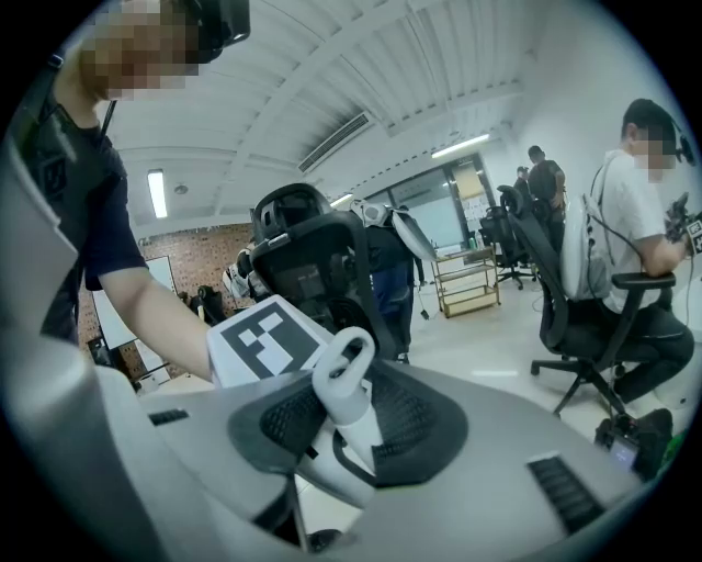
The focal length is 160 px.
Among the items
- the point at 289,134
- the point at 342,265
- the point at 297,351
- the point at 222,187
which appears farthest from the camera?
the point at 222,187

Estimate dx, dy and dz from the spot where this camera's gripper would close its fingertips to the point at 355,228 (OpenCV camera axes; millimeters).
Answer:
(25, -200, 379)

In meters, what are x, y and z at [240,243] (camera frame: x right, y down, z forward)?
(-2.481, -0.786, 3.335)

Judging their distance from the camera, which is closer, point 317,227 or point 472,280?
point 317,227

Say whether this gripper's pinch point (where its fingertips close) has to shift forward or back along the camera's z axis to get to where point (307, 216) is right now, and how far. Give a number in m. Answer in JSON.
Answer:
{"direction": "forward", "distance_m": 0.448}

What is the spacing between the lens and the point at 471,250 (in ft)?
5.17

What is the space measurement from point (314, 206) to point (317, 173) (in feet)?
9.54

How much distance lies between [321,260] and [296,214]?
0.615 ft

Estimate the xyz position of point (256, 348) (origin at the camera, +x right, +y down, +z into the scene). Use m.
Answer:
(-0.058, 0.044, 0.090)

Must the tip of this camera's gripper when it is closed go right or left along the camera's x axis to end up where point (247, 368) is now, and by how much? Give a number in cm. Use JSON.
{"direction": "left", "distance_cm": 5.2}

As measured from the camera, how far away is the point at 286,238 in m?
0.51

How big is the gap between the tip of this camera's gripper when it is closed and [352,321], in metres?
0.57

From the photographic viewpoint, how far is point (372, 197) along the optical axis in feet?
15.82

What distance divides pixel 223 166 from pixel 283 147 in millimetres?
1022

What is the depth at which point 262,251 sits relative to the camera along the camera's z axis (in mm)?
592

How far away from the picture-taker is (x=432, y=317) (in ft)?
6.05

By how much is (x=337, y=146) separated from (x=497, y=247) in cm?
267.9

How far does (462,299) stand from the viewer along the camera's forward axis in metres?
1.74

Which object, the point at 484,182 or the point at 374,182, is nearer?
the point at 484,182

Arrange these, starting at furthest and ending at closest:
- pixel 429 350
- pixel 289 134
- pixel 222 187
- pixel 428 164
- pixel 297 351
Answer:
pixel 428 164, pixel 222 187, pixel 289 134, pixel 429 350, pixel 297 351

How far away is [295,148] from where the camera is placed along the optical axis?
227.0 centimetres

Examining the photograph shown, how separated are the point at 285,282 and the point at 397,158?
4.24m

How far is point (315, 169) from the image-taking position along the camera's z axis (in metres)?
2.50

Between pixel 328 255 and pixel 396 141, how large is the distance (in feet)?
11.62

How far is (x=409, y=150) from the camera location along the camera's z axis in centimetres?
312.8

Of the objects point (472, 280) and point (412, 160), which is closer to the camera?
point (472, 280)

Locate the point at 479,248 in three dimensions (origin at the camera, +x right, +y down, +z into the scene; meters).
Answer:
(1.424, -0.318, 1.528)
